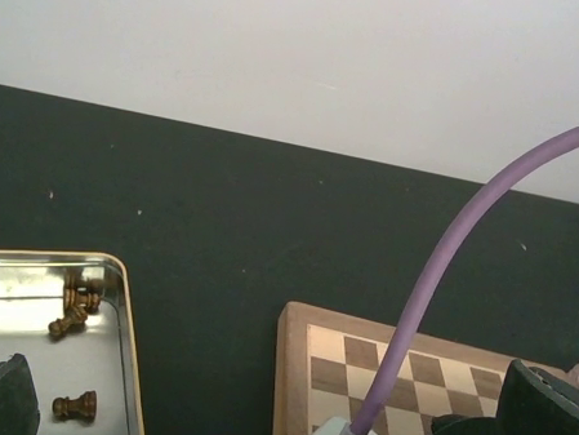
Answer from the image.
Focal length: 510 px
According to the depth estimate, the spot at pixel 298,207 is 60.1 cm from the camera.
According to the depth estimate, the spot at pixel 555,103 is 77.1 cm from the camera.
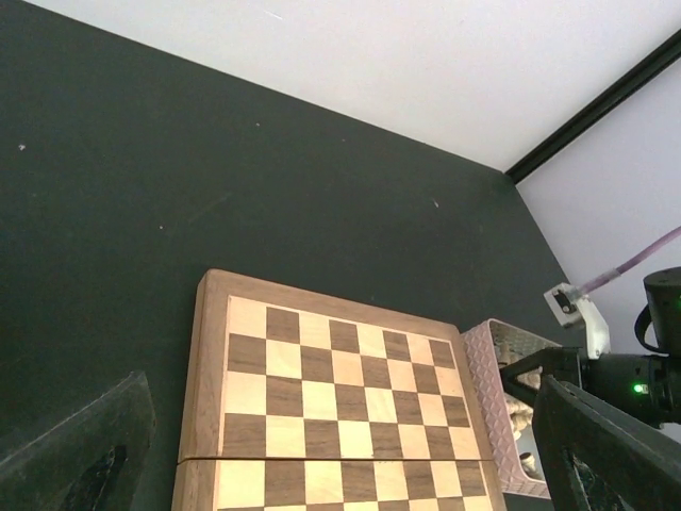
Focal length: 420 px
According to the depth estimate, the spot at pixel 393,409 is 36.4 cm from the camera.
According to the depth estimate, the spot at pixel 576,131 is 82.4 cm from the camera.
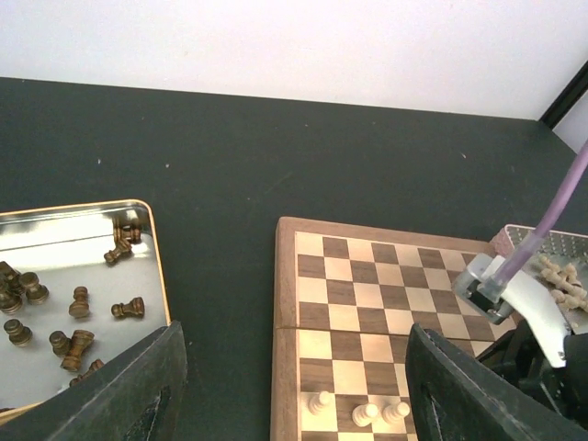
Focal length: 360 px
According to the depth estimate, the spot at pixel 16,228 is 34.5 cm from the camera.
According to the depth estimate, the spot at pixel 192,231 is 42.5 cm from the camera.
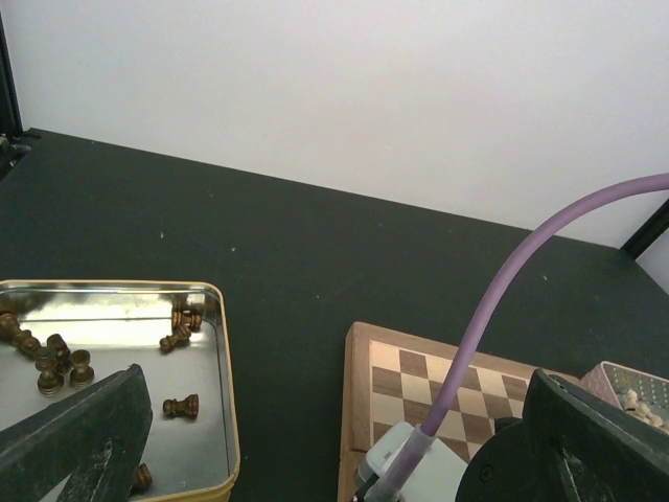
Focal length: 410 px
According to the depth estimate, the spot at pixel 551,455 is 8.3 cm from the camera.
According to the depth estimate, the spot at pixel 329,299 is 49.5 cm from the camera.
